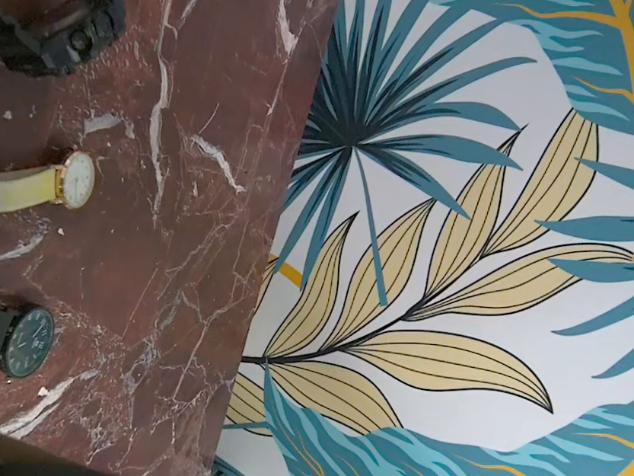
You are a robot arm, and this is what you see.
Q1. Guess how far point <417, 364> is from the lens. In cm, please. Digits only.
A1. 66.0

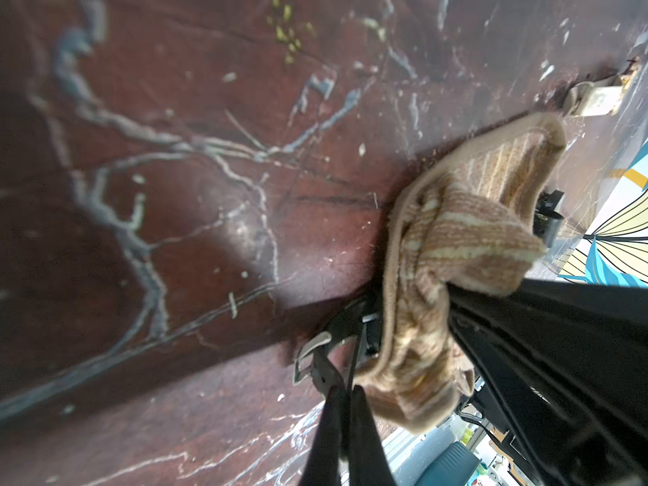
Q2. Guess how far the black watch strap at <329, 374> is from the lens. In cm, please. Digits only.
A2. 9.9

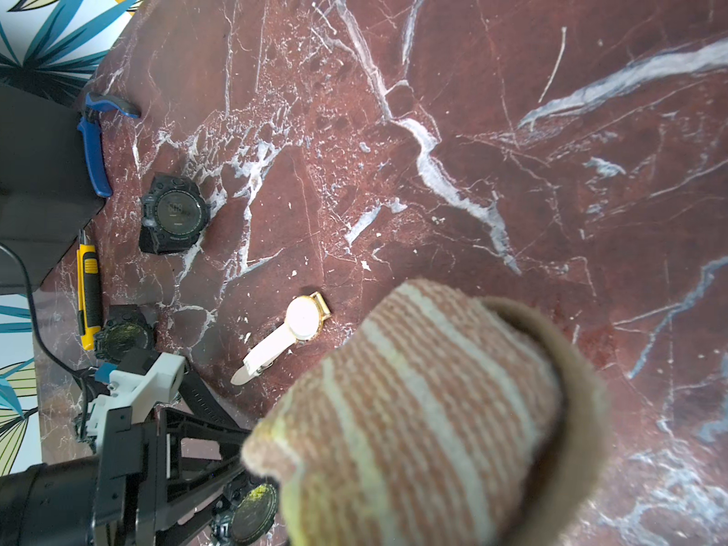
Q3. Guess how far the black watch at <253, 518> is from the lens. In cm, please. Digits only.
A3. 23.1

